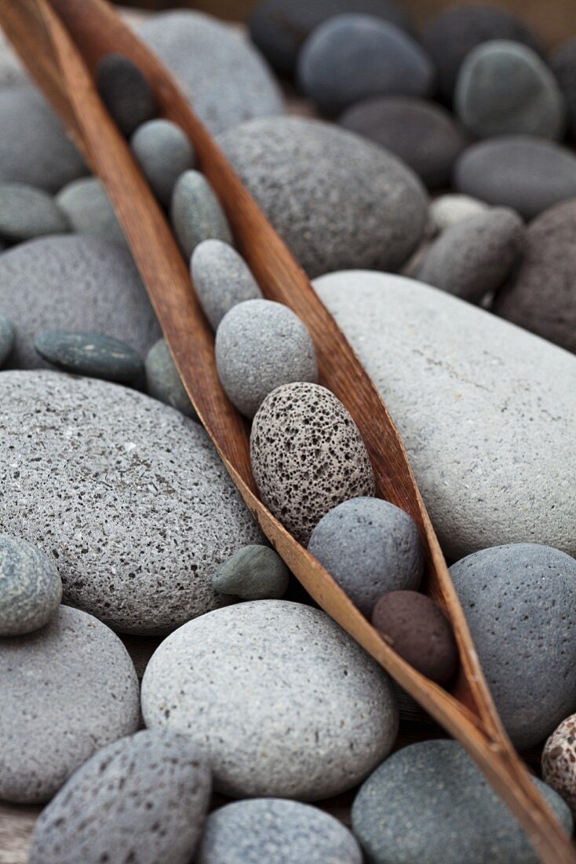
Measured end to end, the greenish gray pebble near (252, 575) is approximately 2.3 centimetres.
To fit around the smooth round stone near (273, 700), the fingers should spread 7.0 centimetres.
The distance between the camera and the reddish brown pebble near (417, 632) comes out to 36.1 centimetres.
Taking depth into account, the smooth round stone near (273, 700) and the reddish brown pebble near (417, 632) are 4.4 centimetres apart.
Measured end to end, the reddish brown pebble near (417, 632) is approximately 2.8 centimetres.
